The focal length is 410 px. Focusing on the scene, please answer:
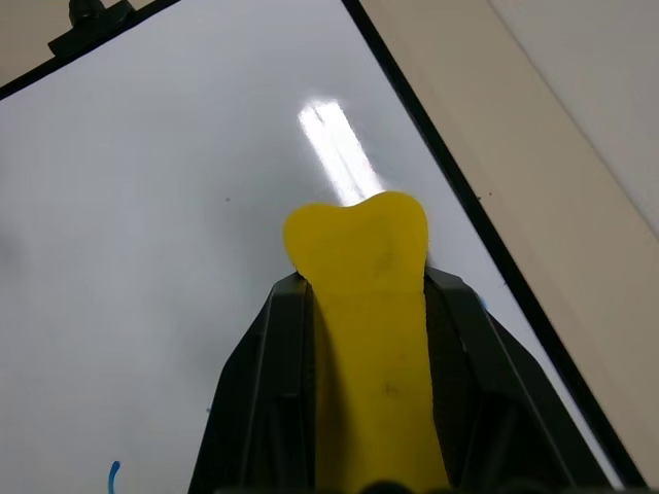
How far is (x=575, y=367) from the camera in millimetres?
107

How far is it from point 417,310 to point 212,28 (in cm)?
12.1

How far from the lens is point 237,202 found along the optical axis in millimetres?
129

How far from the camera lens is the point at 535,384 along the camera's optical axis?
0.210 feet

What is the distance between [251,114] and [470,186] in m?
0.073

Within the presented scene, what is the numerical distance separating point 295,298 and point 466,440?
4.0cm

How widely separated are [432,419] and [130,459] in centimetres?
9.2

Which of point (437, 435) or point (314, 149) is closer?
point (437, 435)

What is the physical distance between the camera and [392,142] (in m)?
0.124

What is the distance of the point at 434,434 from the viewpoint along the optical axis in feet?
0.262

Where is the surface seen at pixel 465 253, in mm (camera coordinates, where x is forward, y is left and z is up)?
(111, -39, -2)

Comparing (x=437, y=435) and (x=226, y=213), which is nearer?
(x=437, y=435)

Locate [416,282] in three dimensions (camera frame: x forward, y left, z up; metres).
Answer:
(0.088, -0.020, -0.008)

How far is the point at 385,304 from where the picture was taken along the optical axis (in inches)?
3.41

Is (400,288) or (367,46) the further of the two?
(367,46)

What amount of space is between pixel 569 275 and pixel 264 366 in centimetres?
9.9

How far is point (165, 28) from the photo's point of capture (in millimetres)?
143

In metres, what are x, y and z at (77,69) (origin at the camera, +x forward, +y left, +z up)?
(0.145, 0.089, 0.064)

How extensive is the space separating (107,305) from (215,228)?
4.3cm

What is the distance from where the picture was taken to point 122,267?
5.14 inches

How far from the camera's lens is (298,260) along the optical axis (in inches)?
3.60
